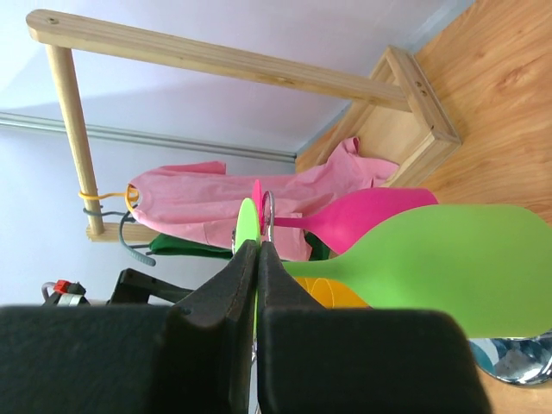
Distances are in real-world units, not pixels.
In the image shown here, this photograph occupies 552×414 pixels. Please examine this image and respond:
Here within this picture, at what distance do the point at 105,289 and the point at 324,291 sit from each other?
26.81 inches

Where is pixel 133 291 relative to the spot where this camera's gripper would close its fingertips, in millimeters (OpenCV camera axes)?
(-186, 99, 309)

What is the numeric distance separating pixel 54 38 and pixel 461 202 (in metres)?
0.580

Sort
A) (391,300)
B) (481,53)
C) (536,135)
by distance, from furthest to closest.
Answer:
(481,53) → (536,135) → (391,300)

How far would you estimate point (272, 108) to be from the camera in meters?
0.892

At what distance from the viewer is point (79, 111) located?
504 mm

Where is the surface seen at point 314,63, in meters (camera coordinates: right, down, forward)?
(0.086, -0.299, 0.706)

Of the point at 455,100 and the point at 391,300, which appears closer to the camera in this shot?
the point at 391,300

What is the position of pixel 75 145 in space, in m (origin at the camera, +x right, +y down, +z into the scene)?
(-0.327, -0.098, 0.549)

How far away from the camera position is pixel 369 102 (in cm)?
53.5

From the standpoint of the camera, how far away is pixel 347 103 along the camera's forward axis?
864 millimetres

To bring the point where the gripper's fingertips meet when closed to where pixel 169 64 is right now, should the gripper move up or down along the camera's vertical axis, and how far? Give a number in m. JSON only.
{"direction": "up", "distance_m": 0.204}

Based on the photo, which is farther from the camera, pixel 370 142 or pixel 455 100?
pixel 370 142

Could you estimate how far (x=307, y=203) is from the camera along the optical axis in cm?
66.1

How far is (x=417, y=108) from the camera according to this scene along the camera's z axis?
0.526 m

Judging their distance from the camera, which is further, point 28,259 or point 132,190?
point 28,259

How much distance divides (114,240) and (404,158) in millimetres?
675

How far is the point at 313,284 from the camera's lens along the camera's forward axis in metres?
0.597

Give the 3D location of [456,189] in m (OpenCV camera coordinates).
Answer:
(0.277, -0.023, 0.504)

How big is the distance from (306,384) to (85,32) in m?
0.490

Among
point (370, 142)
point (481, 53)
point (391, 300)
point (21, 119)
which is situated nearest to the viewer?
point (391, 300)

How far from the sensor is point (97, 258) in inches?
37.40

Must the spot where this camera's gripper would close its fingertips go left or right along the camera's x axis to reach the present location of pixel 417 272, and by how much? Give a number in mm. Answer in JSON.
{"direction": "right", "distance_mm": 70}

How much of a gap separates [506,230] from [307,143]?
969 mm

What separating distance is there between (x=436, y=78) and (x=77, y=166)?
2.111 ft

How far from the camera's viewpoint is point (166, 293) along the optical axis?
469 millimetres

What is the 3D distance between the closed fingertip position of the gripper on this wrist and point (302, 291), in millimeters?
61
